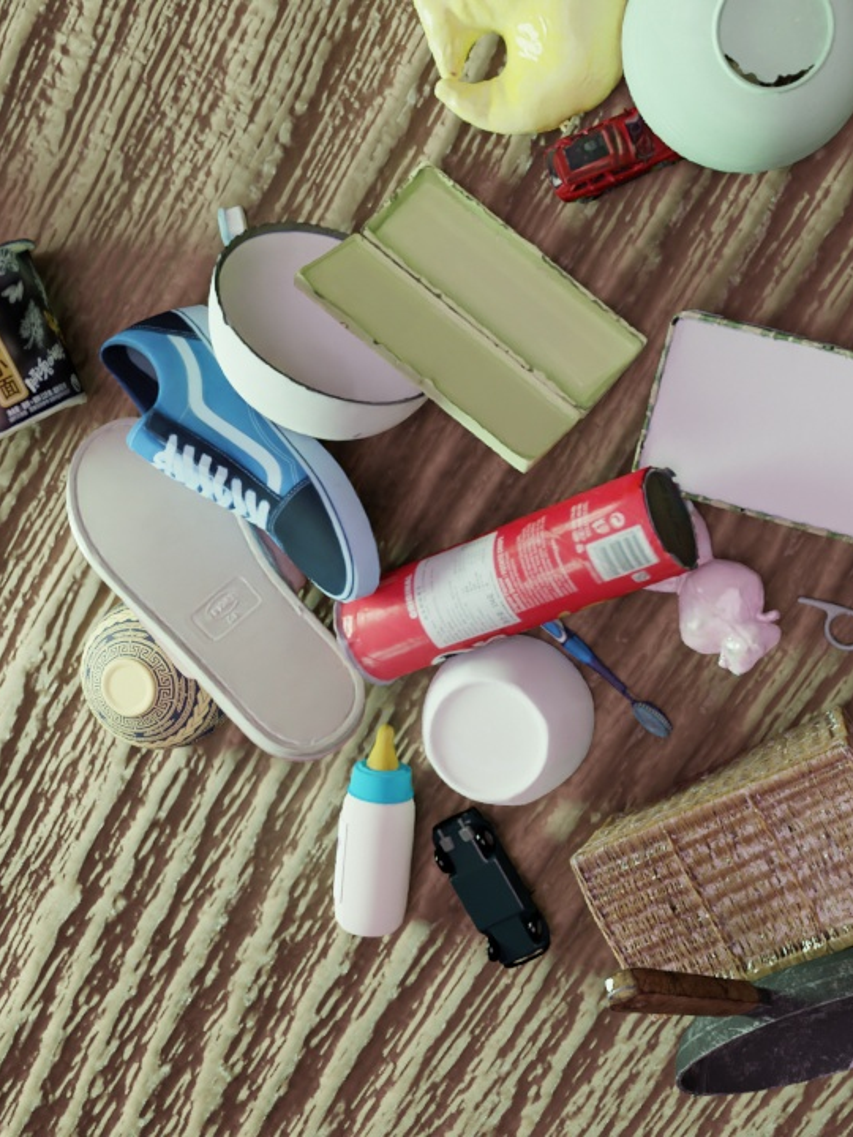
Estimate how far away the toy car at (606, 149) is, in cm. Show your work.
Edges: (554, 193), (664, 142)
True size across the view ≈ 7.4 cm
Apparent size = sqrt((664 - 554)^2 + (193 - 142)^2) = 121 px
Focal length ≈ 1450 px
Distance = focal length * true size / apparent size = 1450 * 7.4 / 121 = 88.7 cm
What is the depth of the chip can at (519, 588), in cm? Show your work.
Edges: (344, 646), (690, 508)
True size across the view ≈ 23.3 cm
Apparent size = sqrt((690 - 344)^2 + (646 - 508)^2) = 373 px
Distance = focal length * true size / apparent size = 1450 * 23.3 / 373 = 90.6 cm
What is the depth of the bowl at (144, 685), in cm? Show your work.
Edges: (96, 623), (202, 737)
True size across the view ≈ 10.8 cm
Apparent size = sqrt((202 - 96)^2 + (737 - 623)^2) = 156 px
Distance = focal length * true size / apparent size = 1450 * 10.8 / 156 = 100.4 cm
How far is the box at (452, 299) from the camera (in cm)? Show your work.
Edges: (365, 223), (587, 410)
True size across the view ≈ 18.1 cm
Apparent size = sqrt((587 - 365)^2 + (410 - 223)^2) = 290 px
Distance = focal length * true size / apparent size = 1450 * 18.1 / 290 = 90.5 cm
